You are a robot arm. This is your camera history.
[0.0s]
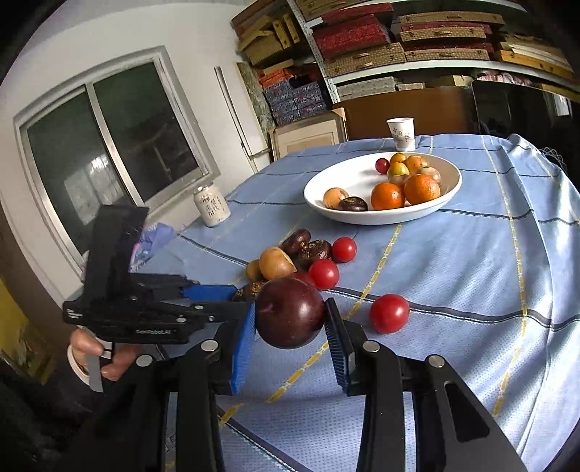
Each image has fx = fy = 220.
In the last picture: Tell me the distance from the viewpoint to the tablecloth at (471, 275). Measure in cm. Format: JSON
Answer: {"answer_cm": 16.0}
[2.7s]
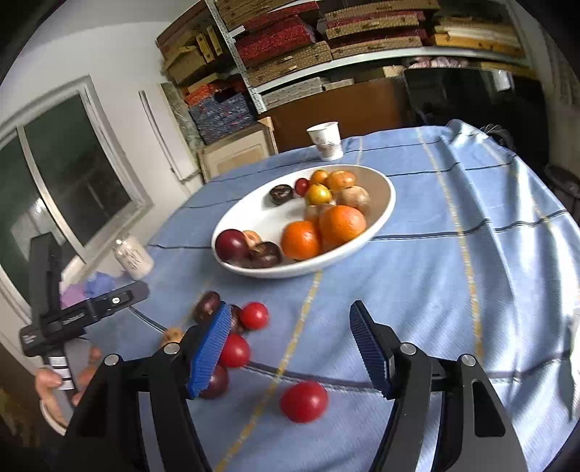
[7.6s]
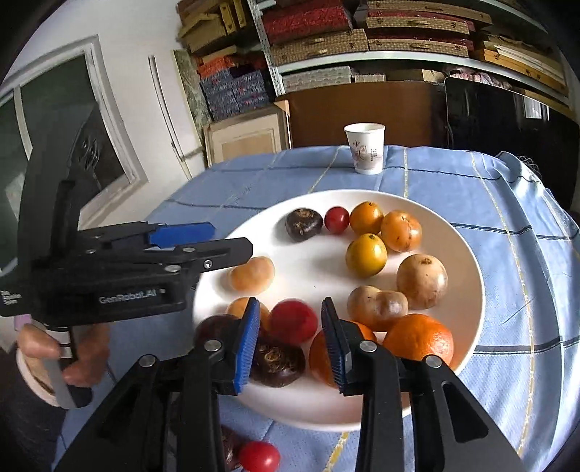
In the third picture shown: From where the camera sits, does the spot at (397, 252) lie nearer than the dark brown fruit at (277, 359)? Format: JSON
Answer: {"answer": false}
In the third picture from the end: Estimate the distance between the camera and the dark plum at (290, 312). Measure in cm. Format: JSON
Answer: {"answer_cm": 10.6}
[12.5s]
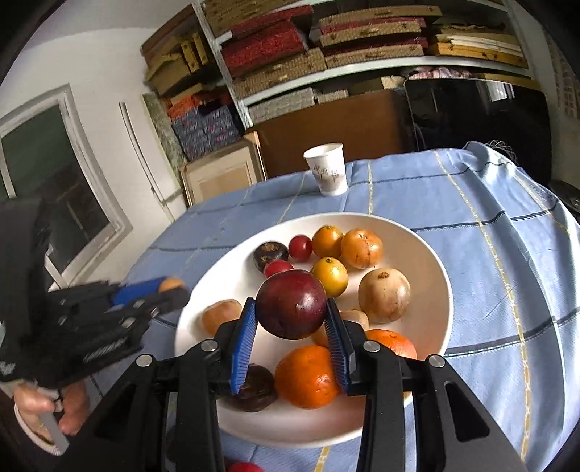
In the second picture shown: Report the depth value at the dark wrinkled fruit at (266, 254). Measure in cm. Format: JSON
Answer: {"answer_cm": 24.5}
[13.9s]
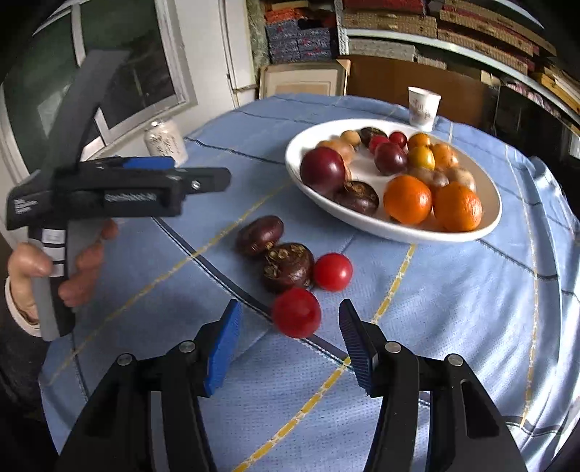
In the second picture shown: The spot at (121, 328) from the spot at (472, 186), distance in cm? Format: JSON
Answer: {"answer_cm": 59.3}
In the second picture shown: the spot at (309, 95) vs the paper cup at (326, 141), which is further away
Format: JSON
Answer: {"answer": "spot at (309, 95)"}
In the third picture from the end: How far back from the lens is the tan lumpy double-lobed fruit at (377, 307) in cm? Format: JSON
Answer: {"answer_cm": 13.4}
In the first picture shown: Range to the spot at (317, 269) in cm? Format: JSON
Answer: {"answer_cm": 21.7}
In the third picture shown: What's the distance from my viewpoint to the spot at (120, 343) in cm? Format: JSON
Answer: {"answer_cm": 20.6}
